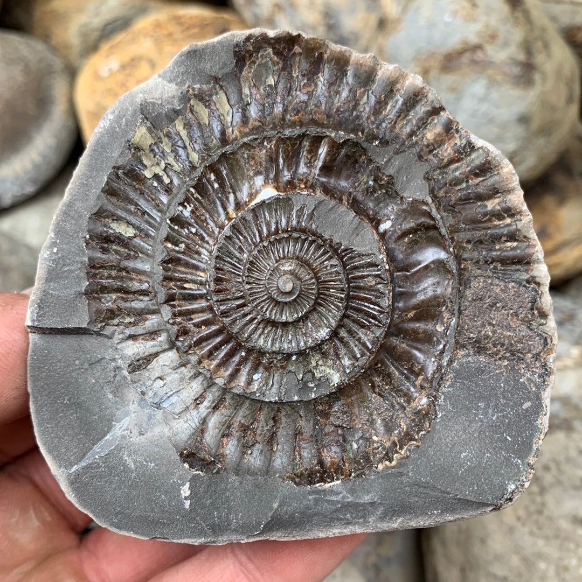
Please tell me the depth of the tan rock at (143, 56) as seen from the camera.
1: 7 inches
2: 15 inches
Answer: 1
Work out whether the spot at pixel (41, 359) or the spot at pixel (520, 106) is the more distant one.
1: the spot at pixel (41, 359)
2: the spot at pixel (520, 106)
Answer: 2
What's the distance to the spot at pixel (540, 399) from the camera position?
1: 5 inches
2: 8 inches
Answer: 1
